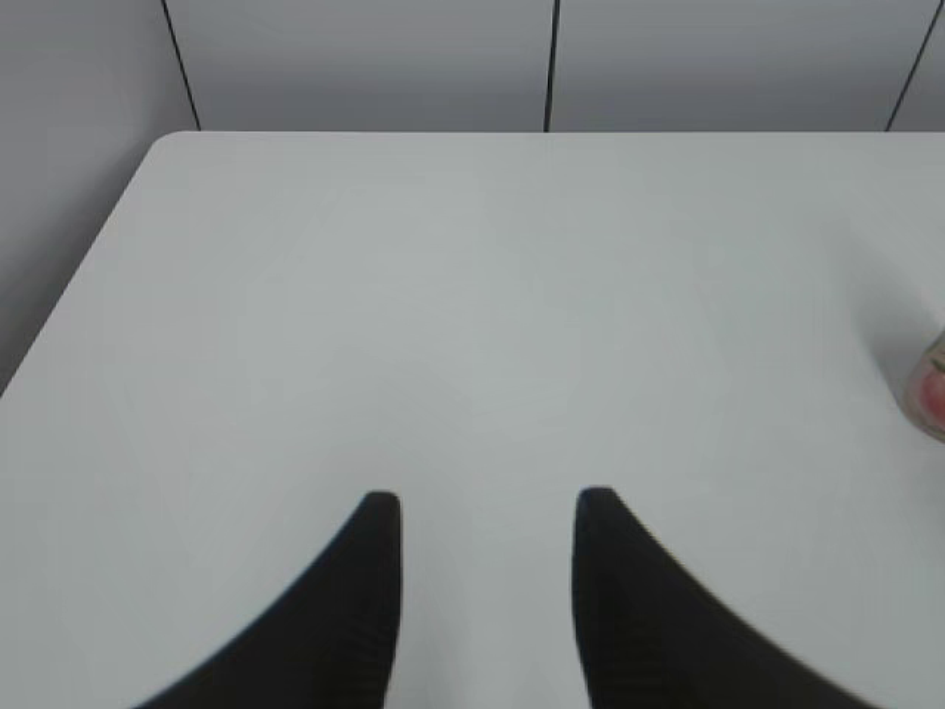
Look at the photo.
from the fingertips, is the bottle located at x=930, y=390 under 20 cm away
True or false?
false

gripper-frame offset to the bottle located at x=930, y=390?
right: 26.8 cm, down: 11.4 cm, forward: 29.7 cm

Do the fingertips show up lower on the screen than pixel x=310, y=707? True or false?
false

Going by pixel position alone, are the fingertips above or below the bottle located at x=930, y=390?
below

